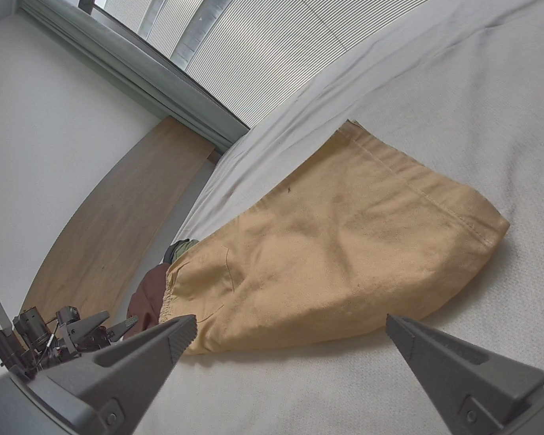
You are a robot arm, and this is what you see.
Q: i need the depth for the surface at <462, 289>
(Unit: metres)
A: It's 0.088 m away.
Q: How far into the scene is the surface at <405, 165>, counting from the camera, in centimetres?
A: Maybe 16.1 cm.
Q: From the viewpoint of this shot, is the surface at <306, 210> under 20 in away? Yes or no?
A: Yes.
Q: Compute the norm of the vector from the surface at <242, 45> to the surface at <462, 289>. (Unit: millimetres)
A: Somewhere around 1257 mm.
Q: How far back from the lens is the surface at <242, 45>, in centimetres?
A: I'd say 87.1 cm.
